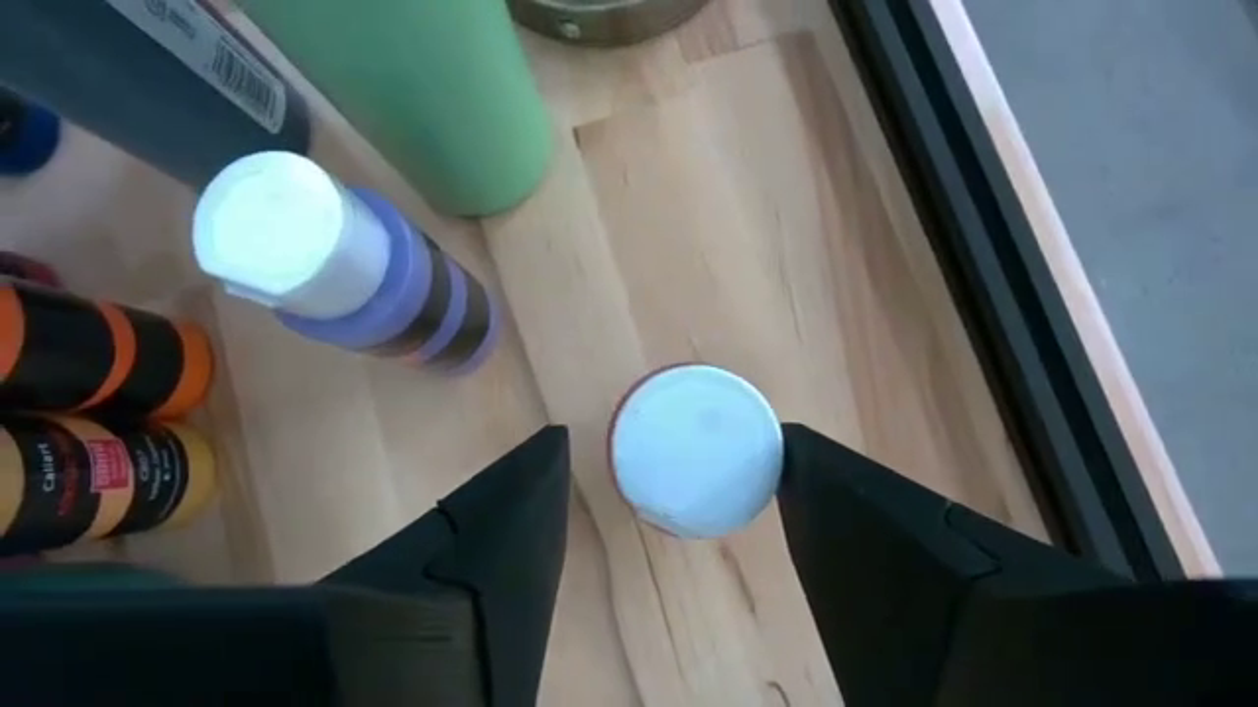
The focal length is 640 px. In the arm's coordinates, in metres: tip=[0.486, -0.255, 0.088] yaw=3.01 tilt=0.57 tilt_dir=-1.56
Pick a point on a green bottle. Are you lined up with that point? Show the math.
Green bottle: pixel (417, 65)
Where the gripper would land: (687, 456)
Gap right in the picture ≈ -0.054 m
Gap up in the picture ≈ 0.078 m
Picture right, in the arm's axes = (cos(yaw), sin(yaw)) = (cos(3.01), sin(3.01)) = (-0.991, 0.131)
Picture up, in the arm's axes = (-sin(yaw), cos(yaw)) = (-0.131, -0.991)
Move = gap right × picture right + gap up × picture up = -0.054 × (-0.991, 0.131) + 0.078 × (-0.131, -0.991) = (0.043, -0.084) m
Goal = tip + move = (0.486, -0.255) + (0.043, -0.084) = (0.529, -0.339) m
Length of the move = √(0.043² + (-0.084)²) = 0.094 m
Lined up (within 0.02 m)? 0.094 ≥ 0.02, so no
